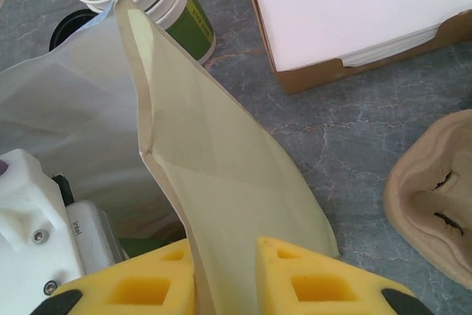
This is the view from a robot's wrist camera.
Turned upside down by a half turn, would the image show the brown pulp cup carrier at pixel (443, 191) in its right half?
1: no
2: yes
1
Suppose the brown pulp cup carrier at pixel (443, 191) was the goal and the gripper had been traveling to the right as the camera sees it. Has it stopped short or overshot?
1: stopped short
2: overshot
1
